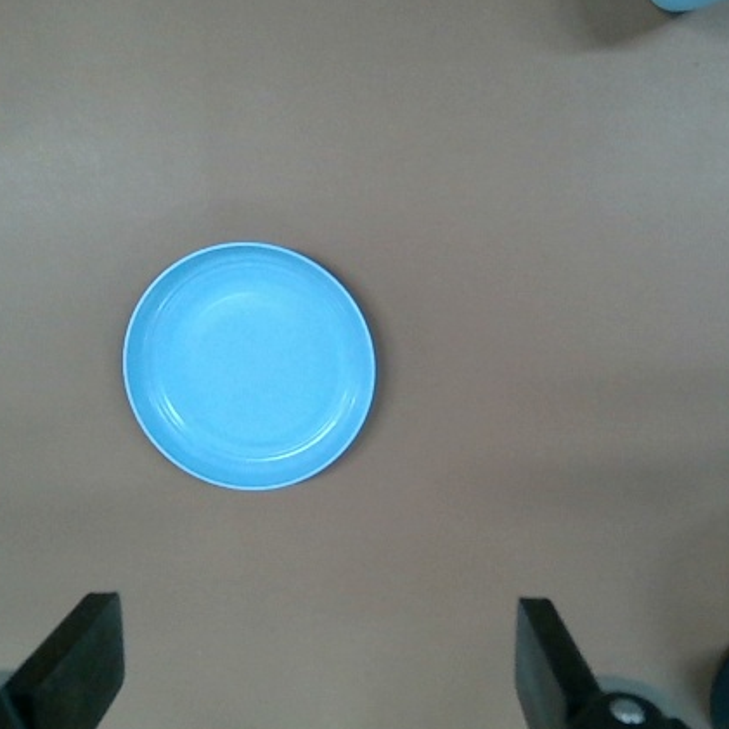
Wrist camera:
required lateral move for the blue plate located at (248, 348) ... left
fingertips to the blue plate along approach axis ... 38.8 centimeters
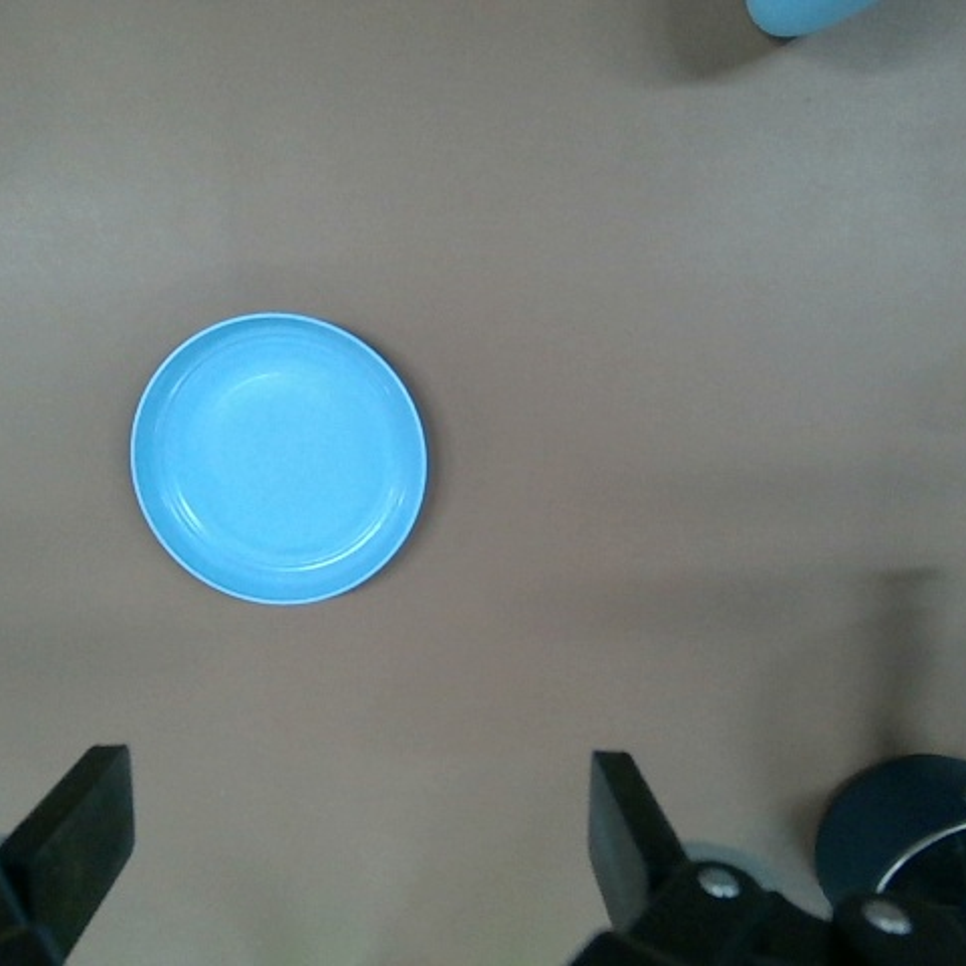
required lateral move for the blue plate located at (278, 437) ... left
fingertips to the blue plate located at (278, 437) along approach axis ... 38.5 centimeters
